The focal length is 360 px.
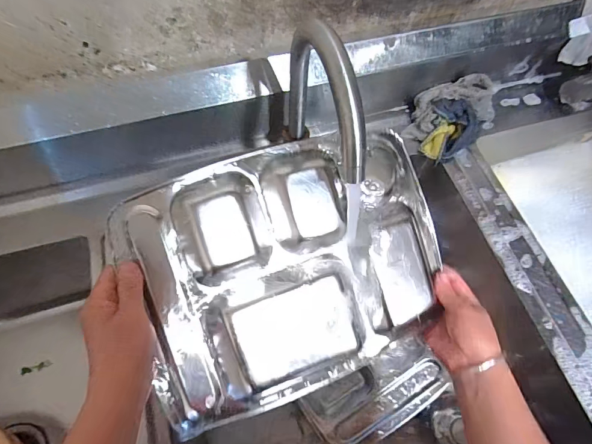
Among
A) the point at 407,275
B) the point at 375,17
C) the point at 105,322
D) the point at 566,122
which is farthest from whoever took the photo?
the point at 566,122

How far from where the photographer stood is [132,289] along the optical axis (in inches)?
13.35

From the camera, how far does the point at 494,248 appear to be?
55.2cm

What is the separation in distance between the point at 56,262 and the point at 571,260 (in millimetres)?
1054

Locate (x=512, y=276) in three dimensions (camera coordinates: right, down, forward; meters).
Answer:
(0.319, 0.080, 0.535)

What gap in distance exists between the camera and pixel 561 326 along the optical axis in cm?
50.2

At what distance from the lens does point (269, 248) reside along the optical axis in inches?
15.26

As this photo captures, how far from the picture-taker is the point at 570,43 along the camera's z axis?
0.632m

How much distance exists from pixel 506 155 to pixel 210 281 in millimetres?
788

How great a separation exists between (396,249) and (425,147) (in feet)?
0.940

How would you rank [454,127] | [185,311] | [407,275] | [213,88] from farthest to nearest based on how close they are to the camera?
[454,127] → [213,88] → [407,275] → [185,311]

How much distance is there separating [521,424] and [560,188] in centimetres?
58.9

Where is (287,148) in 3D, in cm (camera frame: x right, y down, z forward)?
(-1.0, -8.2, 40.4)

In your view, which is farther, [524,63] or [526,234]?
[524,63]

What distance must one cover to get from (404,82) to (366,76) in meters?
0.098

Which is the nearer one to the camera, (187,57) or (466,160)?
(187,57)

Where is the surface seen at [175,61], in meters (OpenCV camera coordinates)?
(-0.174, -0.232, 0.525)

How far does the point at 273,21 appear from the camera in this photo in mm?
523

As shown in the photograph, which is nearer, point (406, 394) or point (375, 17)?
point (375, 17)

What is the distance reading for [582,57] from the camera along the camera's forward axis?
0.645m

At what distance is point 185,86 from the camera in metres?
0.505

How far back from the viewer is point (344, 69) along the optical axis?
11.91 inches

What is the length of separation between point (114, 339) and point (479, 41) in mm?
650
